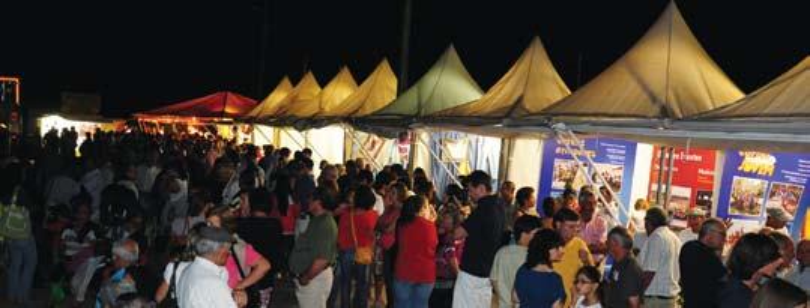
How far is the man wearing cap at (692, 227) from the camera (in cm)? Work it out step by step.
Edge pixels: (699, 207), (683, 242)
Real size ≈ 39.4 cm
Size in pixels = √((699 - 683)² + (242 - 207)²) = 38 px
Focal length ≈ 870 px
Depth = focal length · real size / size in pixels = 870 · 39.4 / 38 = 902.1 cm
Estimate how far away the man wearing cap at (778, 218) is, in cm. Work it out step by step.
Edge pixels: (766, 214), (792, 219)
Real size ≈ 26.1 cm
Size in pixels = √((792 - 766)² + (219 - 214)²) = 26 px
Depth = focal length · real size / size in pixels = 870 · 26.1 / 26 = 873.3 cm
